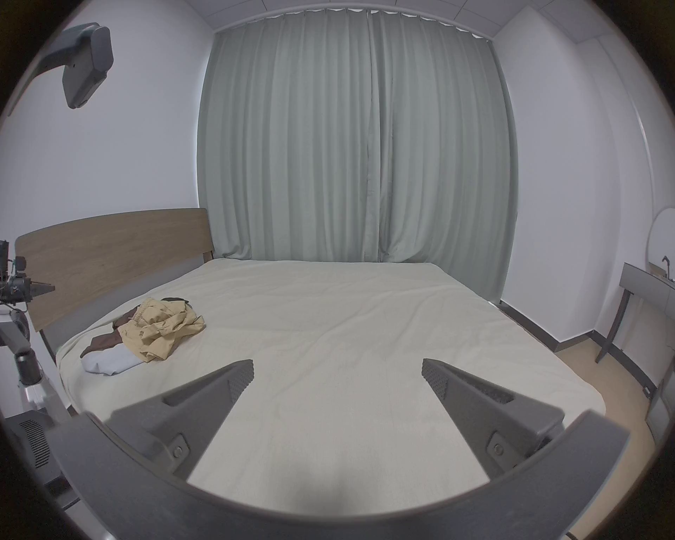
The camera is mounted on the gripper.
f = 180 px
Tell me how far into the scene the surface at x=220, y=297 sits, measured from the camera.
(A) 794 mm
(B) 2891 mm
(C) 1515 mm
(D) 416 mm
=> (A) 794 mm
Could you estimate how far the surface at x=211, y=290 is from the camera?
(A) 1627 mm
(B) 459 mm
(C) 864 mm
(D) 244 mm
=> (C) 864 mm
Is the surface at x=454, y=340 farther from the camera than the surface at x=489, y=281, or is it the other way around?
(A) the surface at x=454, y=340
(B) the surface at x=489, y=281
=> (B) the surface at x=489, y=281
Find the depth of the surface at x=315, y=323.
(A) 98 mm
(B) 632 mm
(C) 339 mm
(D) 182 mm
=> (B) 632 mm
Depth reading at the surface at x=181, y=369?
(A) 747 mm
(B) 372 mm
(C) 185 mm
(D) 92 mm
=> (B) 372 mm
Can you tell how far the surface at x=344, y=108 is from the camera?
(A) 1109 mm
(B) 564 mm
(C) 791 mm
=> (A) 1109 mm
